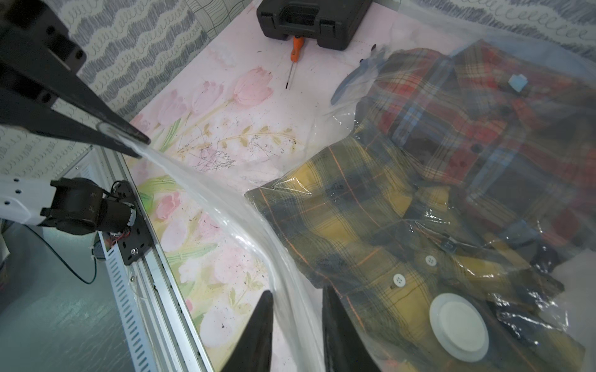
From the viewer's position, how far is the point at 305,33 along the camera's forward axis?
463mm

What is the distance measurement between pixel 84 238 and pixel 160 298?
0.288 m

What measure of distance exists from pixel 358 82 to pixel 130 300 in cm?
62.2

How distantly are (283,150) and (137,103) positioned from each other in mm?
512

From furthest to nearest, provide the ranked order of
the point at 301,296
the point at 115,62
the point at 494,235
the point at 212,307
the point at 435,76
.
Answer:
the point at 115,62, the point at 212,307, the point at 435,76, the point at 494,235, the point at 301,296

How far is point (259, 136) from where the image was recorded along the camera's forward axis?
18.09 inches

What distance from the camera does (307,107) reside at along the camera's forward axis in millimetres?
446

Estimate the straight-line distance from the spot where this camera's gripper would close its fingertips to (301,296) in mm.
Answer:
7

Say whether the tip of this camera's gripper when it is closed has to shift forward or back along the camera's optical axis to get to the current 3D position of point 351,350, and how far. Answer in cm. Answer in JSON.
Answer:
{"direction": "back", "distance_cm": 3.3}

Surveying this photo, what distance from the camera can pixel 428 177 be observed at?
293 mm

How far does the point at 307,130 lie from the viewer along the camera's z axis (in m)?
0.428

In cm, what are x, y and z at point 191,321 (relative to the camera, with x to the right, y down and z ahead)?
(-18.7, 23.3, 37.6)

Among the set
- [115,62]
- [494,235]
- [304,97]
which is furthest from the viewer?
[115,62]

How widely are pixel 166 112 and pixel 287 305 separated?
25.25 inches

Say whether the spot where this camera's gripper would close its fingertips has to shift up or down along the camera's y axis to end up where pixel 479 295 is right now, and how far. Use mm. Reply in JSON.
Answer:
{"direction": "down", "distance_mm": 66}

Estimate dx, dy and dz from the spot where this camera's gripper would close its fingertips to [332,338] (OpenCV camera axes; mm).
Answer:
(12, -3, -27)

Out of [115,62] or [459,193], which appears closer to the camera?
[459,193]

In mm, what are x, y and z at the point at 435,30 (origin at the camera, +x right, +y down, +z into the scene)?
(280, -282, 413)

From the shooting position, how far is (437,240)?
0.268m

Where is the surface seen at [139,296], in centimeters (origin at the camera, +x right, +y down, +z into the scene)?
(-31.2, 21.4, 41.9)

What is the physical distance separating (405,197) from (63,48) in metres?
0.379

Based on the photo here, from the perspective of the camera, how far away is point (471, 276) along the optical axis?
24.1 cm

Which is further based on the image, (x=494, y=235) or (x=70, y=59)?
(x=494, y=235)

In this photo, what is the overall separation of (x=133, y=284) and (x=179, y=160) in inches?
10.43

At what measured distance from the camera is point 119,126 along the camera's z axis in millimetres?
151

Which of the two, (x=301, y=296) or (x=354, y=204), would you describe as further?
(x=354, y=204)

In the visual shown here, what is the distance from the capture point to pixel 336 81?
0.444 meters
